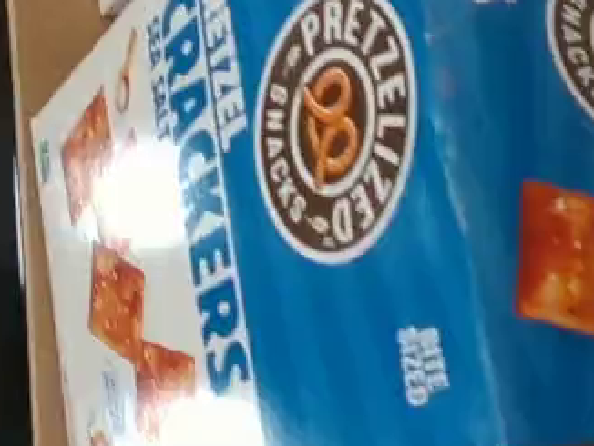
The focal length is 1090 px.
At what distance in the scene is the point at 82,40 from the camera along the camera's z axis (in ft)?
1.339

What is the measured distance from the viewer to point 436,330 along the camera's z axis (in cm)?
19.0

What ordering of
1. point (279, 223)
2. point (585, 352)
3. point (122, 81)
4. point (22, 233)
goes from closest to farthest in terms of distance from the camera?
point (585, 352) → point (279, 223) → point (122, 81) → point (22, 233)

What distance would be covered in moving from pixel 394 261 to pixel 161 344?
10.5cm

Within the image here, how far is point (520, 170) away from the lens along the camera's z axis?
7.46 inches

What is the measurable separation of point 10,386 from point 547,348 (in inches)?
10.02

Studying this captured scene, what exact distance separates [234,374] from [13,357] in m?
0.159

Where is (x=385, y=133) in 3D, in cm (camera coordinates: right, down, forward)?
(1.7, -1.7, 20.6)

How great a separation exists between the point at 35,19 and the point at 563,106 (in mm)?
255

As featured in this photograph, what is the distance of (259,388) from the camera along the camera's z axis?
0.244m

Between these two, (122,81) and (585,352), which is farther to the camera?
(122,81)

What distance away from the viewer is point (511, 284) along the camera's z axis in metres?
0.182

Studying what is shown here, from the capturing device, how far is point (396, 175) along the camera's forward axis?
0.202 metres

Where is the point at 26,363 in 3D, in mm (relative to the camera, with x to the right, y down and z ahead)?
(-92, 48, 378)

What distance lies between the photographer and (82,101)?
13.40 inches

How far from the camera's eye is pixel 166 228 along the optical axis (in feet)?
0.932

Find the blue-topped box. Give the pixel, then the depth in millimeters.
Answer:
(401, 148), 201 millimeters

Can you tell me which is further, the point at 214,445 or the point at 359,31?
the point at 214,445
